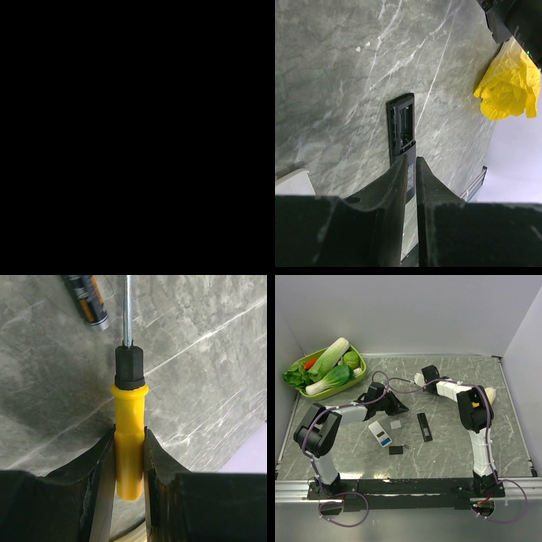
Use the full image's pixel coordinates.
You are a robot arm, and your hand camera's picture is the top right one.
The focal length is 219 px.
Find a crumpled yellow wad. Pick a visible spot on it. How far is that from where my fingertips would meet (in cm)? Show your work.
Where the fingertips would meet: at (411, 160), depth ≈ 14.9 cm
Crumpled yellow wad: at (508, 83), depth ≈ 39.4 cm
Ahead = object depth - fingertip depth = 39.4 - 14.9 = 24.5 cm
Right of the fingertips ≈ 16.6 cm
Down from the fingertips ≈ -11.1 cm
Distance = √(ahead² + right² + down²) = √(24.5² + 16.6² + (-11.1)²) = 31.6 cm
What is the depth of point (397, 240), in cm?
10.2
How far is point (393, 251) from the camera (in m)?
0.088
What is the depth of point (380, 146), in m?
0.233
